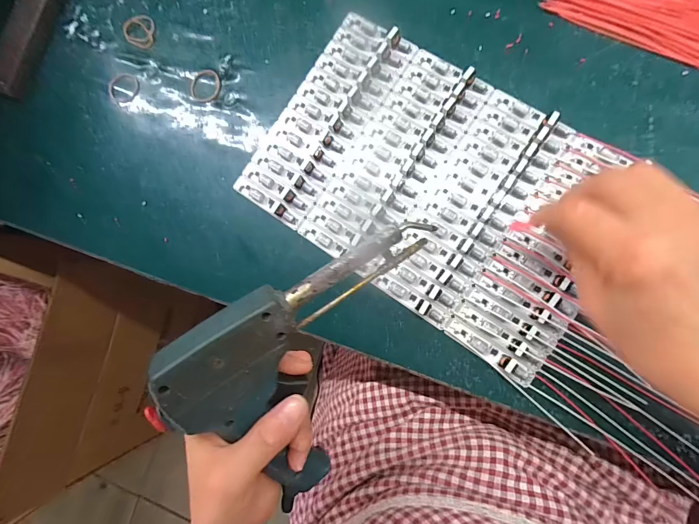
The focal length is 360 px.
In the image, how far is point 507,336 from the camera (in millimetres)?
282

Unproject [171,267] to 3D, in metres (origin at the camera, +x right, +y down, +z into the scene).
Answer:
(-0.166, 0.006, 0.333)

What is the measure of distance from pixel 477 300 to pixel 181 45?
0.371 m

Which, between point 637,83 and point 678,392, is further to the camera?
point 637,83

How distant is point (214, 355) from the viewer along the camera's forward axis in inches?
7.49

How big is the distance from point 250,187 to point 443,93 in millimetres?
188

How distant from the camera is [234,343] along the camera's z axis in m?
0.192

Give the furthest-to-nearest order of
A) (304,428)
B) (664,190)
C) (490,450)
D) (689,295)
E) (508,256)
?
(490,450) > (508,256) > (304,428) > (664,190) > (689,295)

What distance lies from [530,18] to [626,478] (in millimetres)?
401

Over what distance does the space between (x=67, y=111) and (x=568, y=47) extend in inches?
18.79

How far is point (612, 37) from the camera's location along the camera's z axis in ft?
0.962

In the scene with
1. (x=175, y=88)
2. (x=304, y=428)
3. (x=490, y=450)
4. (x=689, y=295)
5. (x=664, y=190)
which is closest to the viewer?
(x=689, y=295)

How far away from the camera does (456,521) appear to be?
11.21 inches

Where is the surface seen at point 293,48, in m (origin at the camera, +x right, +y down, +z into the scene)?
(-0.053, -0.200, 0.336)

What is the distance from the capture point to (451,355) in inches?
11.37

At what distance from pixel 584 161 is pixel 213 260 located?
1.064 feet

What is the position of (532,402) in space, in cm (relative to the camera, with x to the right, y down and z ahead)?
(14.1, 10.8, 27.5)

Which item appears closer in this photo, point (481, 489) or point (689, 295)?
point (689, 295)

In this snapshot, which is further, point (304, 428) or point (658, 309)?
point (304, 428)

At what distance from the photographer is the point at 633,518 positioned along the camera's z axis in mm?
308

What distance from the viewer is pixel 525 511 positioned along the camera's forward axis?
0.292 metres

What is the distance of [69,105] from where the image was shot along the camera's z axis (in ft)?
1.200

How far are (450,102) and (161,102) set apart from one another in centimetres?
27.4
